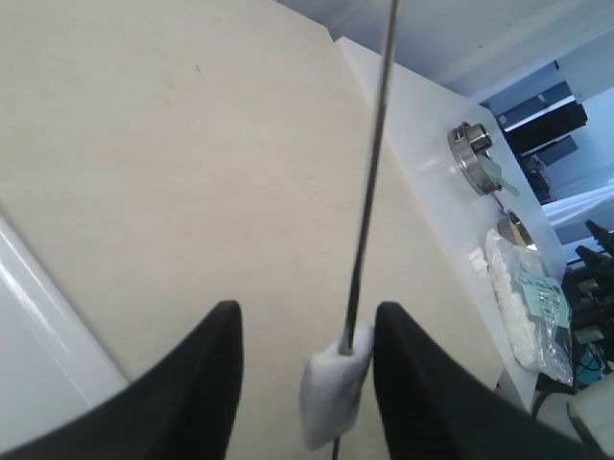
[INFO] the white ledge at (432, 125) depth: 119.5 centimetres
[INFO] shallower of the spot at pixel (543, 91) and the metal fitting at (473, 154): the metal fitting at (473, 154)
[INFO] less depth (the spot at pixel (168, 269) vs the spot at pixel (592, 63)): the spot at pixel (168, 269)
